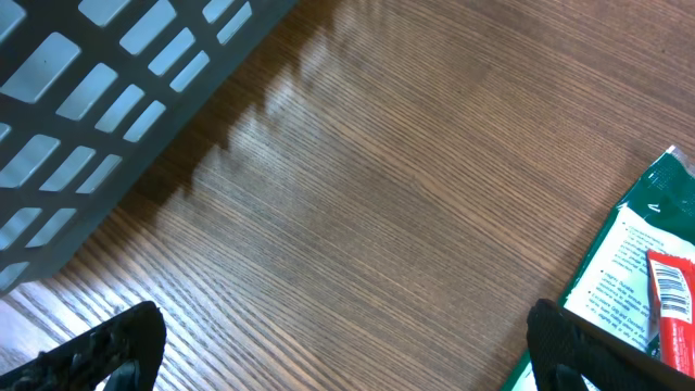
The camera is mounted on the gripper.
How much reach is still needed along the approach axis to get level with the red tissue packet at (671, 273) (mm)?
Something like 89 mm.

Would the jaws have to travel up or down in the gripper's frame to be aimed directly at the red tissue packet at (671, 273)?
Move down.

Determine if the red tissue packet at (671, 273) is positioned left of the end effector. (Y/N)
N

